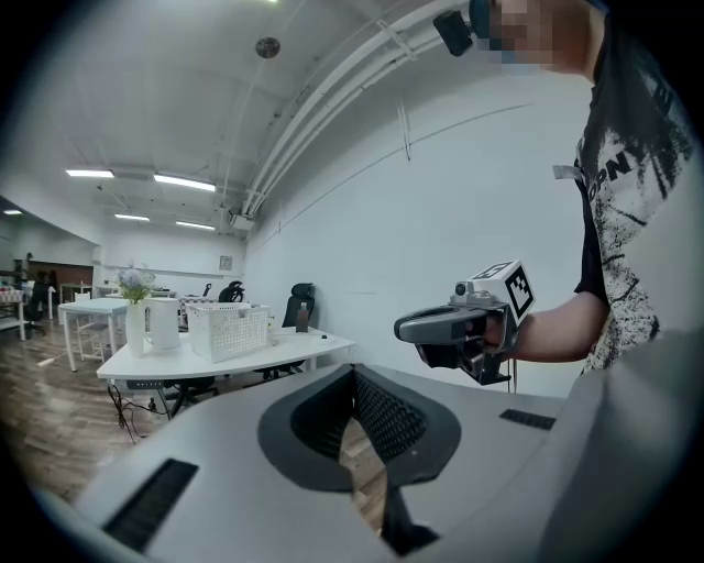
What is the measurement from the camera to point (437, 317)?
6.88 inches

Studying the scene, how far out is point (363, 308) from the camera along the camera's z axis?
1.27m

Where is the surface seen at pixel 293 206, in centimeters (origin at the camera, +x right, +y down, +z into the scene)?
(-92.6, -123.6, 244.4)

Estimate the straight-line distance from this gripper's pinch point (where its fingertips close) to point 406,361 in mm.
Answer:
1029

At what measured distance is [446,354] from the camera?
207 millimetres

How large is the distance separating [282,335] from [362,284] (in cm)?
69.5

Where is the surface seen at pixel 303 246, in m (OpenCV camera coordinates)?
(-0.622, -0.473, 2.083)

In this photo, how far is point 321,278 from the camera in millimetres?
1708

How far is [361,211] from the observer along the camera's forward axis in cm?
134.2

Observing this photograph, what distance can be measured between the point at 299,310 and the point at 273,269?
2061 mm

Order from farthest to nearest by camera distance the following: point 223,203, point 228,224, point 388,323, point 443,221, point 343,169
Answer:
point 228,224, point 223,203, point 343,169, point 388,323, point 443,221

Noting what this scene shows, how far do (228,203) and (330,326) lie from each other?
4781 mm

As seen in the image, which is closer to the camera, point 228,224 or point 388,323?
point 388,323

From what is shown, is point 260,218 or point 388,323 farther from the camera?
point 260,218

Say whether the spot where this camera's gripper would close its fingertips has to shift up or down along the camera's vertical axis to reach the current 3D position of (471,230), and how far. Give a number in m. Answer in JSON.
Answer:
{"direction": "up", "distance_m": 0.333}

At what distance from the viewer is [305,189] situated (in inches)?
85.99

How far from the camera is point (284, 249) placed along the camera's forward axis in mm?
2582

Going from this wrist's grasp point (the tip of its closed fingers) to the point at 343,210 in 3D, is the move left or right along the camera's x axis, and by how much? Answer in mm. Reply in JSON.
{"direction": "left", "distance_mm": 78}

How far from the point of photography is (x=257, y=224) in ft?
14.23

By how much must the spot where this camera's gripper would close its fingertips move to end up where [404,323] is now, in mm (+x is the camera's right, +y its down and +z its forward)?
(53, -7, 72)

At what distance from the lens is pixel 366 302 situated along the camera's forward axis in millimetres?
1247

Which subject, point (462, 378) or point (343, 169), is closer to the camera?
point (462, 378)

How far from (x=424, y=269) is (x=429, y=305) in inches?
8.25

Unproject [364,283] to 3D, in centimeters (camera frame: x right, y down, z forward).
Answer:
(10.4, 0.0, 127.4)

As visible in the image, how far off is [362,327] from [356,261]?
531mm

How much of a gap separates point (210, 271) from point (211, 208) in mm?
2230

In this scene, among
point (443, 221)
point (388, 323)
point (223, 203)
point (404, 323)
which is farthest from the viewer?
point (223, 203)
